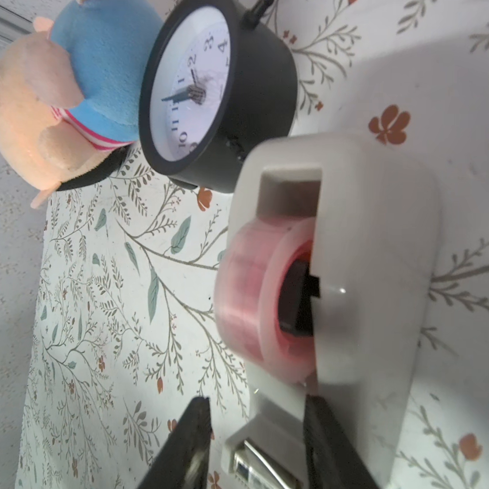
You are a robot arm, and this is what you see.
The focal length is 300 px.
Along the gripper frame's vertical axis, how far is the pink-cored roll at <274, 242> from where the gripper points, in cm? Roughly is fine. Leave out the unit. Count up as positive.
5
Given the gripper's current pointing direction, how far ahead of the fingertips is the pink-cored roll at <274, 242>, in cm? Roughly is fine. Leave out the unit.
1
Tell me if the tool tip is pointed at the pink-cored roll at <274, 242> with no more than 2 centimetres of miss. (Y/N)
N
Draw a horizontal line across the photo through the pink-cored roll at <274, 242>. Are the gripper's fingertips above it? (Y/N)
N
